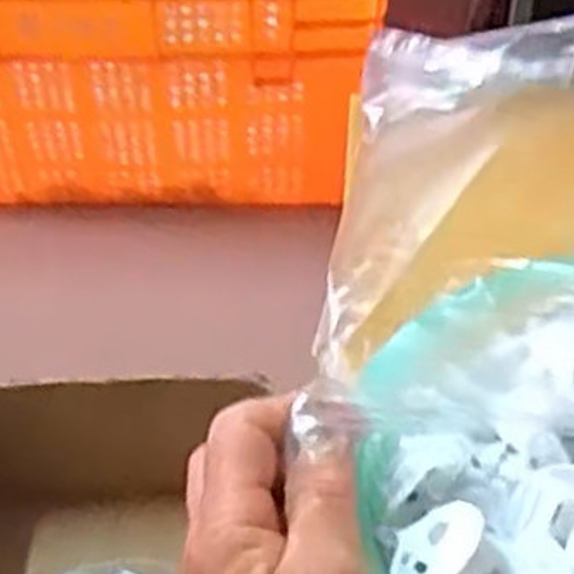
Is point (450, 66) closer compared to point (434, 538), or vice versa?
point (434, 538)

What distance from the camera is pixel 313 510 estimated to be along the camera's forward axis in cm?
34.0

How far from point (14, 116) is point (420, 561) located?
0.92 metres

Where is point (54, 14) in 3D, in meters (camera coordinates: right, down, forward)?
(-0.213, -0.247, 1.083)

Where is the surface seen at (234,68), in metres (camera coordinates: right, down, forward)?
(-0.051, -0.205, 1.129)

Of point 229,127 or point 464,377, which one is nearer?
point 464,377

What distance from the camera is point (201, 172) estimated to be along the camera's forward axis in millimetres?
1226

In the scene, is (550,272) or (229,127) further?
(229,127)

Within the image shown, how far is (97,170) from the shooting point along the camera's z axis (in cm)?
123.1

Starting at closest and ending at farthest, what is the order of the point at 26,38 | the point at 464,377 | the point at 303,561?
1. the point at 303,561
2. the point at 464,377
3. the point at 26,38

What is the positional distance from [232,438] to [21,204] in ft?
3.26

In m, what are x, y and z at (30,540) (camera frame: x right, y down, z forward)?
(-0.227, 0.224, 1.010)

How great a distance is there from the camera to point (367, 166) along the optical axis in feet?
1.43

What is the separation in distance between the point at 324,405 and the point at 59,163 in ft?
3.00

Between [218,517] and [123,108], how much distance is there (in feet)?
2.83

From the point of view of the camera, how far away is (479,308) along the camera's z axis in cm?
42.9

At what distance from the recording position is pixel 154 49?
1.11m

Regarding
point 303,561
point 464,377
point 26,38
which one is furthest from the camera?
point 26,38

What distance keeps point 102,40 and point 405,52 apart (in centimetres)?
69.1

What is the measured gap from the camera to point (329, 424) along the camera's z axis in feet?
1.19

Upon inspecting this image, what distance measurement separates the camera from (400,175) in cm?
44.1

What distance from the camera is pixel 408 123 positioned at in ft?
1.43

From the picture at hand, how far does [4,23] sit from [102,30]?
90mm
